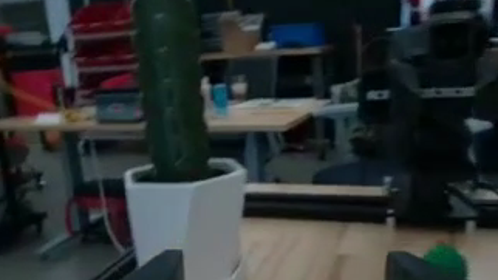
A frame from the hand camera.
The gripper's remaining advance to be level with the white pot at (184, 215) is 15in.
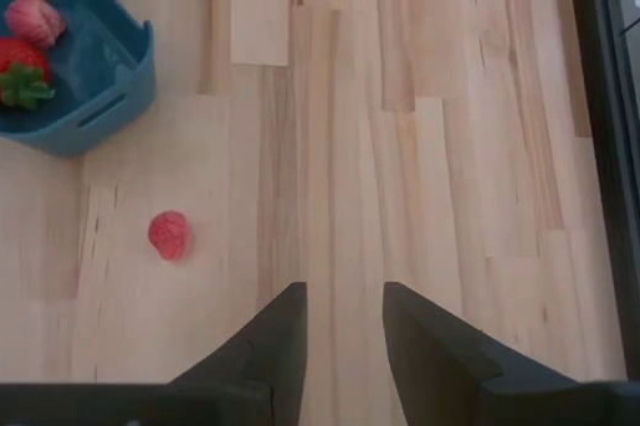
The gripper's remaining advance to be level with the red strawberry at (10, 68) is 6in.
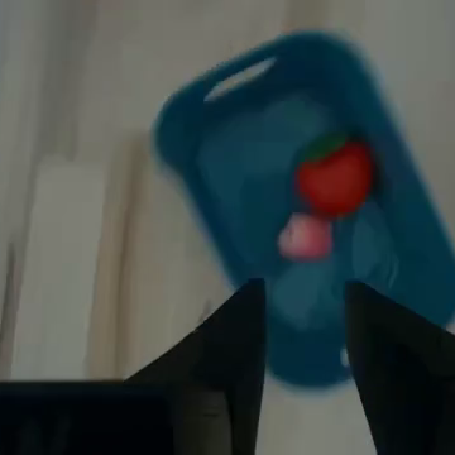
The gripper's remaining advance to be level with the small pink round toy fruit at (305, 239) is 4in.
